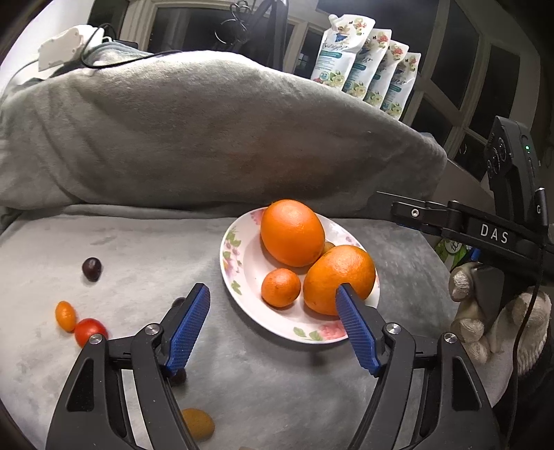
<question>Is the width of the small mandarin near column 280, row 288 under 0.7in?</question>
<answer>No</answer>
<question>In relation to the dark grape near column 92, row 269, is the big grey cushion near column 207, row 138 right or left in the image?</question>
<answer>Right</answer>
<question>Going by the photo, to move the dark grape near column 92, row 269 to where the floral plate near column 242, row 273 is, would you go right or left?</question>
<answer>Right</answer>
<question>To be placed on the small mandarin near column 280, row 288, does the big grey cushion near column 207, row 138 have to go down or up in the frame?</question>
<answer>Down</answer>
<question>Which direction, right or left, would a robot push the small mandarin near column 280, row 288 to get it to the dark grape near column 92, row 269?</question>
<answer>Left</answer>
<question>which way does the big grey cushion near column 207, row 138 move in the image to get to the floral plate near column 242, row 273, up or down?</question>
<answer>Down</answer>
